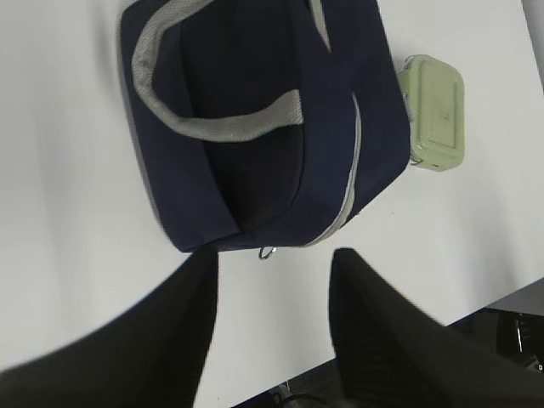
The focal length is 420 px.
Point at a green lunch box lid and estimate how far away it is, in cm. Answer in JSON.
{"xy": [431, 84], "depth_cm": 54.5}
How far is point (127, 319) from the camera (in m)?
0.08
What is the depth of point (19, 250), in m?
0.35
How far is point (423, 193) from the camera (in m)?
0.57
